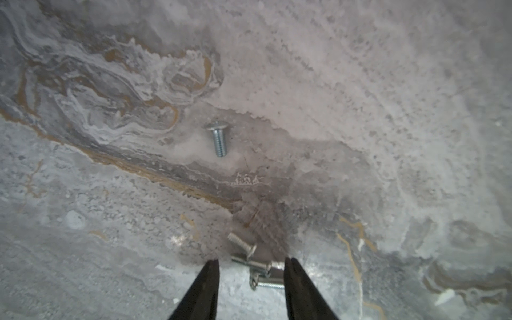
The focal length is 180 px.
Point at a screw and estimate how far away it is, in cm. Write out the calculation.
Position in the image: (216, 127)
Opposite edges: (215, 121), (226, 149)
Size in pixels = sqrt((226 - 215)^2 + (149 - 121)^2) = 30 px
True size ≈ 1.4 cm
Distance = focal length * true size / size in pixels = 180 * 1.4 / 30 = 8.4 cm
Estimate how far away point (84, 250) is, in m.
0.100
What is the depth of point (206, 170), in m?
0.093
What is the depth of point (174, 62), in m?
0.085
